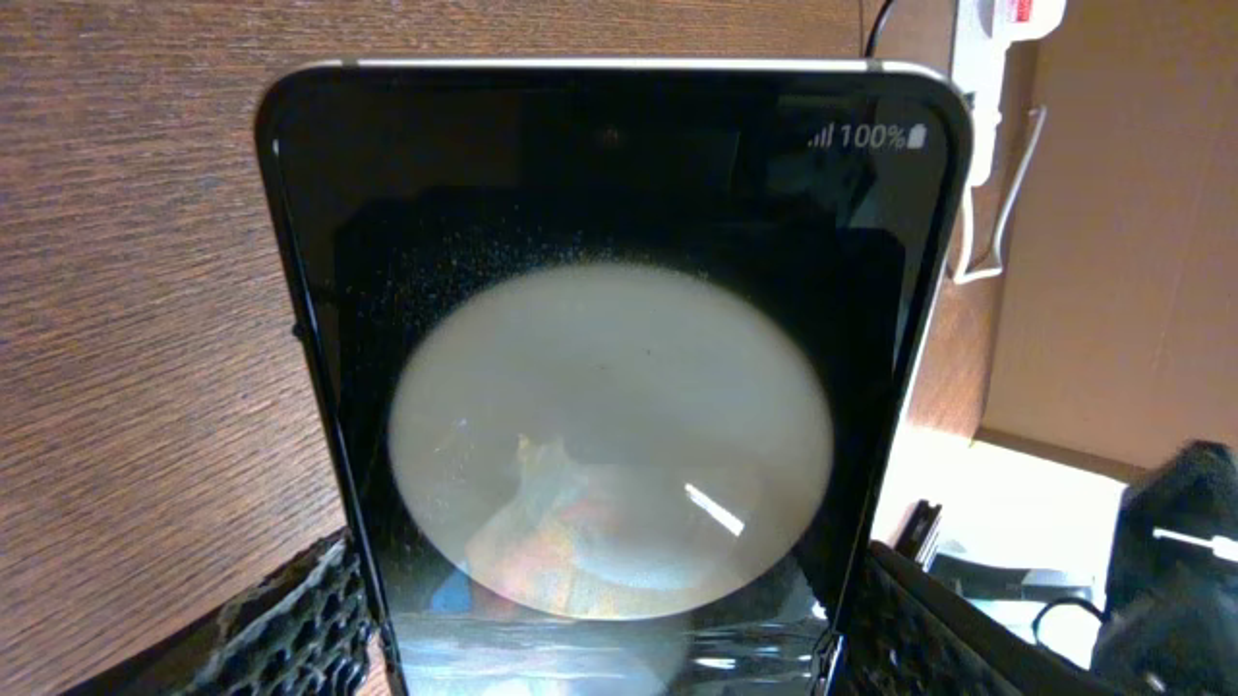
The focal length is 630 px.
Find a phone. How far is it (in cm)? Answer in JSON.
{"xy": [612, 248], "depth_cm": 7.2}
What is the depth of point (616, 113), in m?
0.066
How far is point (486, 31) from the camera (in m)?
0.150
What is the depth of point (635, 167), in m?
0.068
